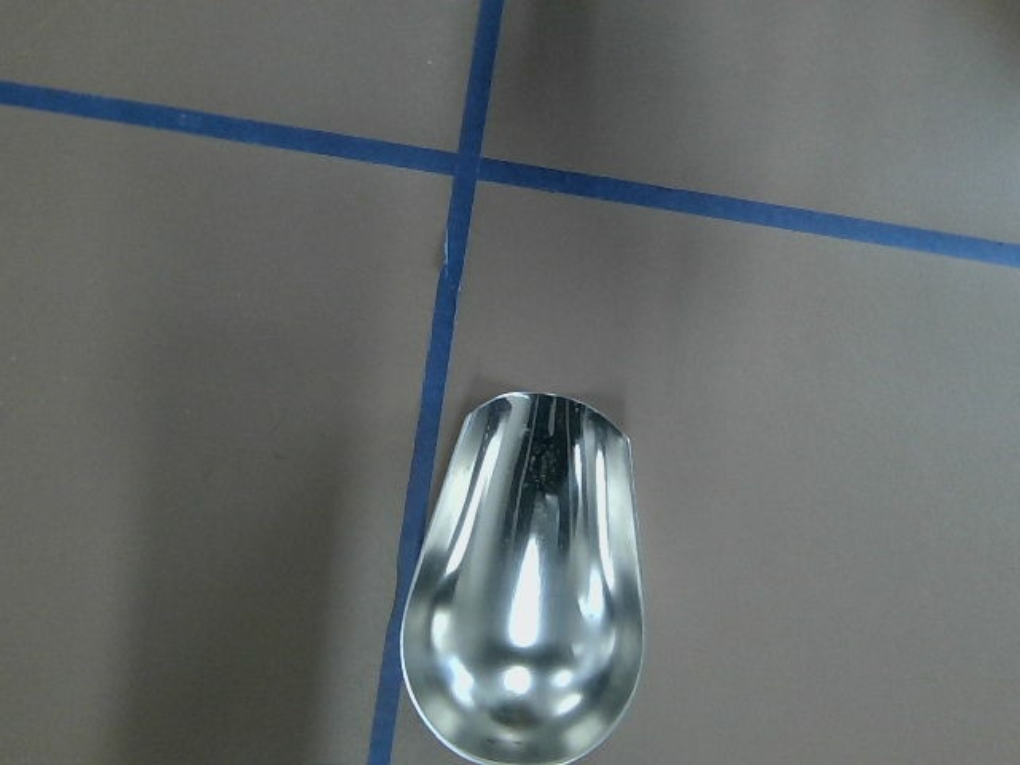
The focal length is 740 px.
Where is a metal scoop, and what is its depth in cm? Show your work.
Pixel: (525, 590)
Endpoints: (413, 578), (641, 578)
Apparent size = 641 - 413 = 228 px
Actual size ≈ 9.8 cm
Depth = focal length * actual size / apparent size = 740 * 9.8 / 228 = 31.8 cm
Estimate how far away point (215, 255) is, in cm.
31.9
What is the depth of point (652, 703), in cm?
33.7
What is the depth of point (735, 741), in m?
0.340
